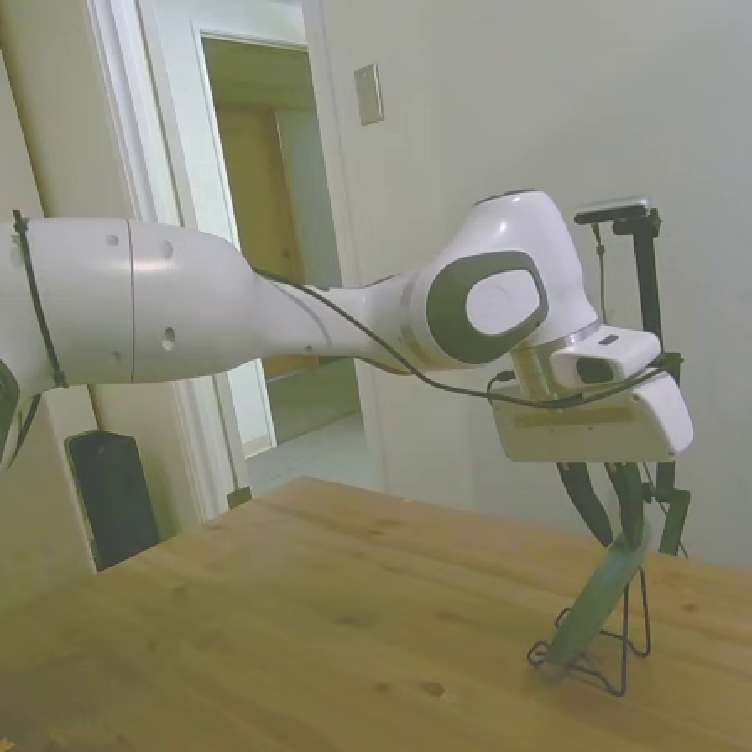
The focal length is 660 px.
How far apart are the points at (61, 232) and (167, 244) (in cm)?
6.0
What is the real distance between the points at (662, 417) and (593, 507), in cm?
15.2
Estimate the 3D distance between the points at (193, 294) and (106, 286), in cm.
5.0
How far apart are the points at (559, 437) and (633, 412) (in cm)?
8.7
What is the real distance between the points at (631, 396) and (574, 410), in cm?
7.0
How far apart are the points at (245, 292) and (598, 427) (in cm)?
32.8
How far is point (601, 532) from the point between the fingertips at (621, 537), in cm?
2.0
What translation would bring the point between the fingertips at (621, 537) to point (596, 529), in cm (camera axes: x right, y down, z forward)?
-2.3, -0.7, 0.6
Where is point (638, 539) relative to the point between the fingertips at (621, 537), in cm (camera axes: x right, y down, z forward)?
0.7, -0.4, -2.6
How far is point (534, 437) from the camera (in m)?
0.65
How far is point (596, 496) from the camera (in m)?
0.65
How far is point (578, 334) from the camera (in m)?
0.56
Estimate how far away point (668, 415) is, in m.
0.53
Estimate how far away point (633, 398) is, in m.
0.54
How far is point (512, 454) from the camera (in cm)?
68.4
